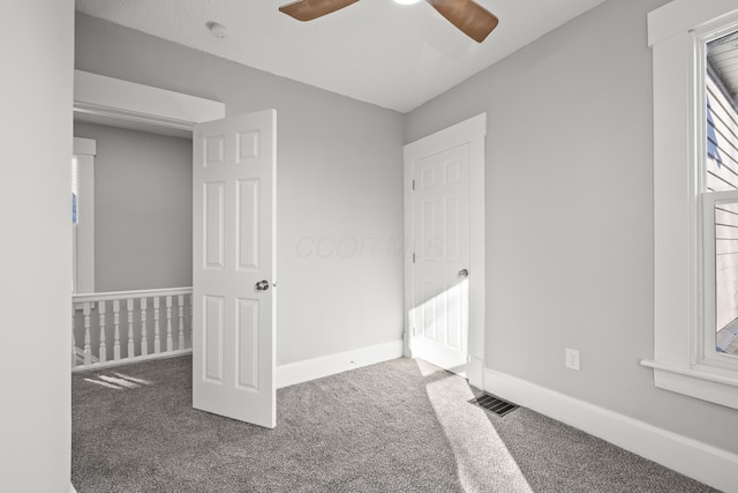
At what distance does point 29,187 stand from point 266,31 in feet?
5.87

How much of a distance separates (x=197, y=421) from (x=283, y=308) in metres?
0.98

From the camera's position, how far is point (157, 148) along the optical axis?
443 centimetres

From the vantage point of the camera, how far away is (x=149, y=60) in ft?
7.83

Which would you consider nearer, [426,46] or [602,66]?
[602,66]

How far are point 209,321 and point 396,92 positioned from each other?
2470mm

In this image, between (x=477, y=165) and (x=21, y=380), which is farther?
(x=477, y=165)

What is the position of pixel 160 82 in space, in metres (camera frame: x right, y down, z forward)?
(-1.43, -1.12, 2.43)

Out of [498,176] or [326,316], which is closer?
[498,176]

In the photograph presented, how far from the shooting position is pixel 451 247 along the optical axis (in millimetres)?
3123

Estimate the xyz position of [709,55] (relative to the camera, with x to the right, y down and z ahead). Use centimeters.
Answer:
(169, -94, 176)

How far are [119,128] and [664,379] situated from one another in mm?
5465

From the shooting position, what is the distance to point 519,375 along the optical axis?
2566mm

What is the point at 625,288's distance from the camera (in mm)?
2002

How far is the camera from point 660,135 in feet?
6.01

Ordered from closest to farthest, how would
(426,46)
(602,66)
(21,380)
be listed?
(21,380)
(602,66)
(426,46)

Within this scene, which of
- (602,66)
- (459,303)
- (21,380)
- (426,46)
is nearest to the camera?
(21,380)

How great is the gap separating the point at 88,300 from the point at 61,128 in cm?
274

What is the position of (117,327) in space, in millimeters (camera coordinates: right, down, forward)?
(-2489, 797, 3500)

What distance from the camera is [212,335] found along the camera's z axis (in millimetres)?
2463

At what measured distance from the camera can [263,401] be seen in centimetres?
226

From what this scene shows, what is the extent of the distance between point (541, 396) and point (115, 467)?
2534 millimetres

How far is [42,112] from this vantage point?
1.16 meters
